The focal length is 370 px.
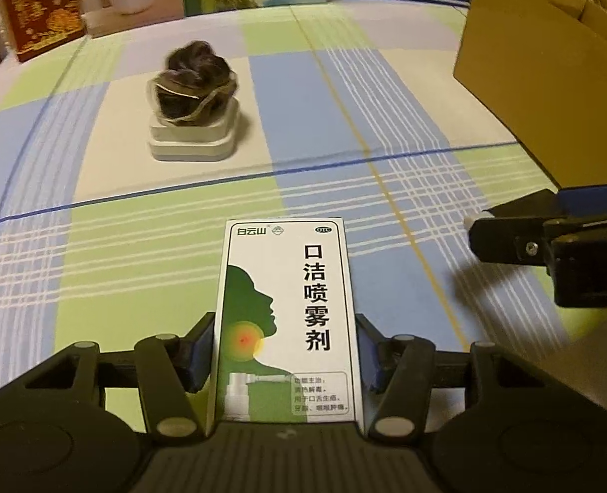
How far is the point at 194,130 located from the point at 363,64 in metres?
0.206

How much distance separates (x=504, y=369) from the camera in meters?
0.083

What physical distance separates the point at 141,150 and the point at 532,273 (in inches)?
11.36

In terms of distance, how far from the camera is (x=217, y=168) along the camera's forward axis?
0.807 ft

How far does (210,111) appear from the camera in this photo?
8.92 inches

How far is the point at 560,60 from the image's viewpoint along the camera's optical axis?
20.7cm

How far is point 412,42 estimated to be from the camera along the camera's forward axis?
387 mm

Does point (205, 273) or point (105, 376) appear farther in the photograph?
point (205, 273)

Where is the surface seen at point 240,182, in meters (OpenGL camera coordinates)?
(-0.041, 0.042, -0.240)

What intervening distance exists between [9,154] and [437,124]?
0.380 metres

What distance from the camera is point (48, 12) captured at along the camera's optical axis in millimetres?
323

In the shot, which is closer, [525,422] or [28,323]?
[525,422]

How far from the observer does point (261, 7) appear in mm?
428

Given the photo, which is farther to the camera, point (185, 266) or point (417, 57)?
point (417, 57)

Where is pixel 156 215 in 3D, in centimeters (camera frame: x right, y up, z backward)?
(-9.2, 1.9, -22.0)

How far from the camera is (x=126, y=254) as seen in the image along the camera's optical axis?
0.203 m

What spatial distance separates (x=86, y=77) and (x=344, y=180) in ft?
0.989
